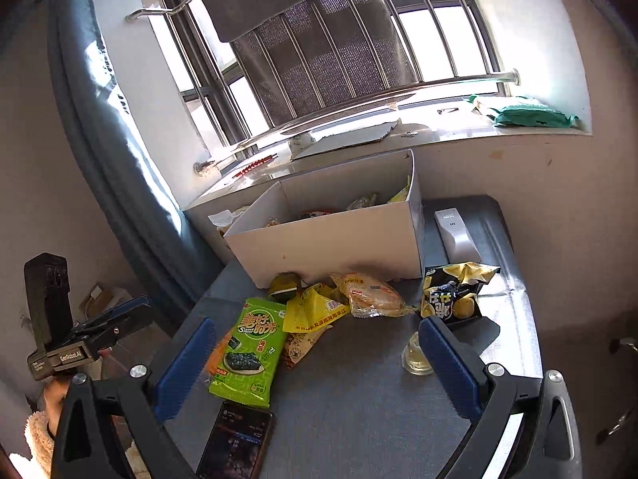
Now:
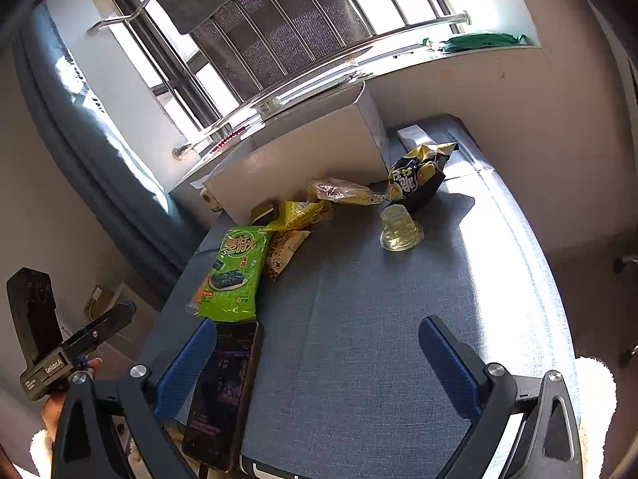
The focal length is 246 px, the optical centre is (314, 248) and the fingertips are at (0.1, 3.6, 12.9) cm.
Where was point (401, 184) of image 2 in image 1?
[436, 308]
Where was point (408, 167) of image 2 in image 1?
[447, 293]
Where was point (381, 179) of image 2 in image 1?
[412, 277]
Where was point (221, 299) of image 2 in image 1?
[236, 382]
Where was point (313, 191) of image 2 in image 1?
[343, 291]
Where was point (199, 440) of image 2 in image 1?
out of view
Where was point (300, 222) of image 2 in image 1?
[326, 323]
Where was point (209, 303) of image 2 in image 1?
[222, 383]
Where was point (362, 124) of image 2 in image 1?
[410, 228]
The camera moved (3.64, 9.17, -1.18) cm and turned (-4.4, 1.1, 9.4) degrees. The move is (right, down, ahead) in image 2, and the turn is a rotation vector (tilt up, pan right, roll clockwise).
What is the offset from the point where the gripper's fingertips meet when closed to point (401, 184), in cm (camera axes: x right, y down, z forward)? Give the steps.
Match in image 1: (436, 308)
Lens distortion: too large to triangulate
Estimated depth: about 24.2 cm
Right of the camera: about 9.1 cm
Down from the camera: about -6.7 cm
From the fingertips = (right, down, depth) - fingertips = (9.1, -6.7, 24.2) - (0.1, 3.6, 12.9) = (9.0, -10.3, 11.3) cm
If I closed now, would that point be between the fingertips? no
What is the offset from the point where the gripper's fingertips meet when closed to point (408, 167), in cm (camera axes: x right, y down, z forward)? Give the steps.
Match in image 1: (447, 293)
Lens distortion: too large to triangulate
Estimated depth: about 23.6 cm
Right of the camera: about 9.8 cm
Down from the camera: about -8.4 cm
From the fingertips = (right, down, depth) - fingertips = (9.8, -8.4, 23.6) - (0.1, 3.6, 12.9) = (9.7, -12.0, 10.7) cm
If I closed now, would that point be between the fingertips? no
